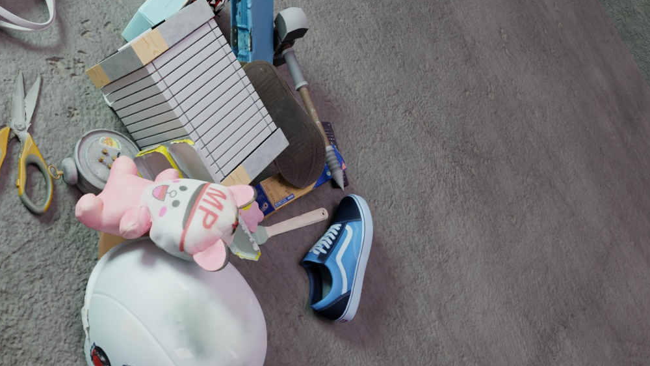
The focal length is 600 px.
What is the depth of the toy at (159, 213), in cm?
76.1
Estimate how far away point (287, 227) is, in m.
1.037
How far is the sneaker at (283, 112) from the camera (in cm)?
99.2
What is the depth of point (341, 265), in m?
0.997
